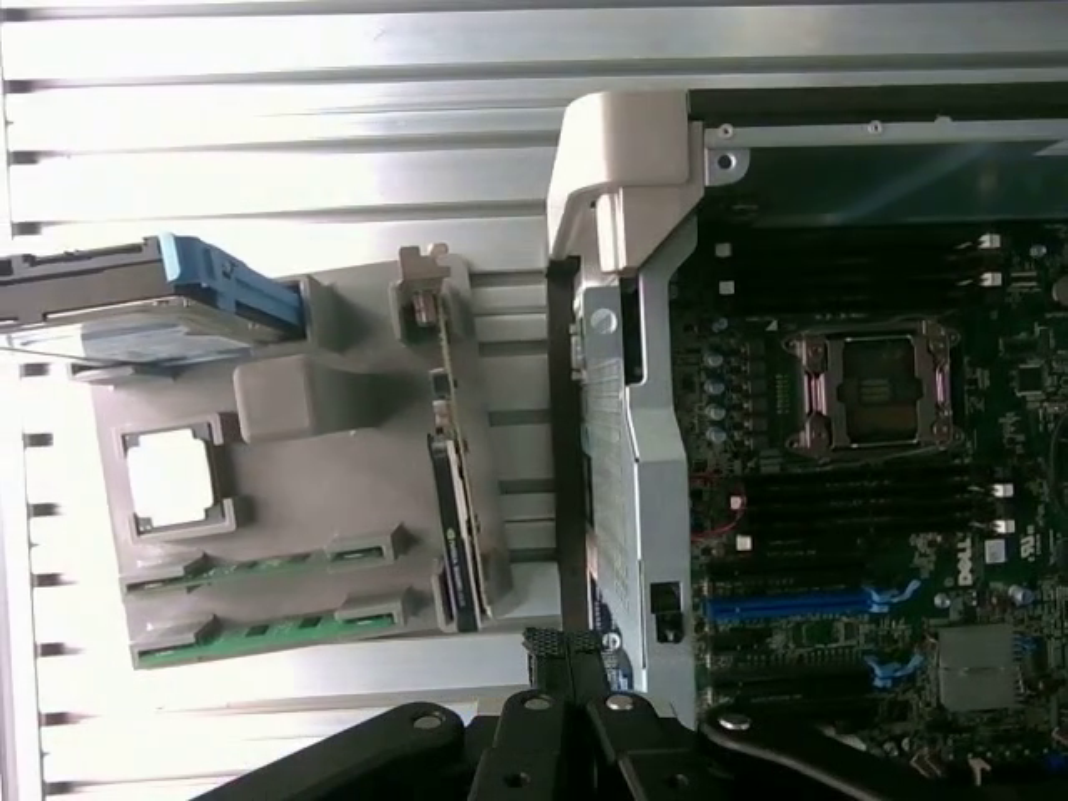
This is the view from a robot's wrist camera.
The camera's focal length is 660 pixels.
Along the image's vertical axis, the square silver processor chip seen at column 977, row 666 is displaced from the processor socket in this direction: down.
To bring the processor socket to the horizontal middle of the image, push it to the left.
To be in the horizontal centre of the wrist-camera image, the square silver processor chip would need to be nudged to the left.
